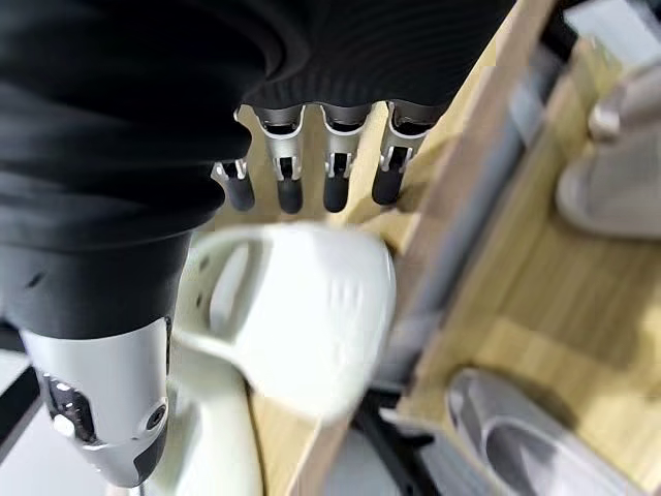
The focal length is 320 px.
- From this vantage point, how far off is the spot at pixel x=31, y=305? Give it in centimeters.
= 5.6
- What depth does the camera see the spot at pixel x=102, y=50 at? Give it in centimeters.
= 3.9
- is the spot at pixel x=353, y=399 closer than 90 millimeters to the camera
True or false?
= False.
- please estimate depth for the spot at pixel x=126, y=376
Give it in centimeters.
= 7.0
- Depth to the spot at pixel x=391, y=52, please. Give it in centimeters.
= 6.6
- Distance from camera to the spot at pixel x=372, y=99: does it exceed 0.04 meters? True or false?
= True.
